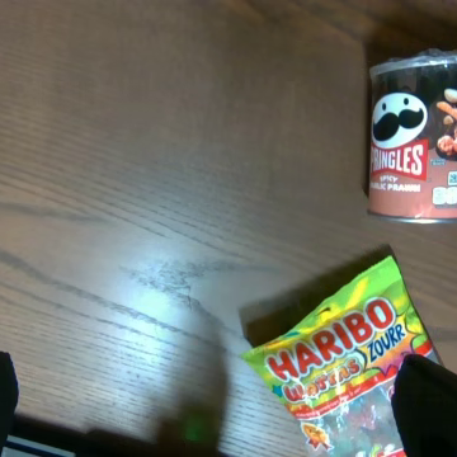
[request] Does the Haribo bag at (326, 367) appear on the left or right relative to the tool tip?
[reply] right
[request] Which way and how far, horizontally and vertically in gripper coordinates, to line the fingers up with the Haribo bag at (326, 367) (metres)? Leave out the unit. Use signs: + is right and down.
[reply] 0.100, 0.169
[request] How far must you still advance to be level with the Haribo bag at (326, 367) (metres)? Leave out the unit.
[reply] 0.173
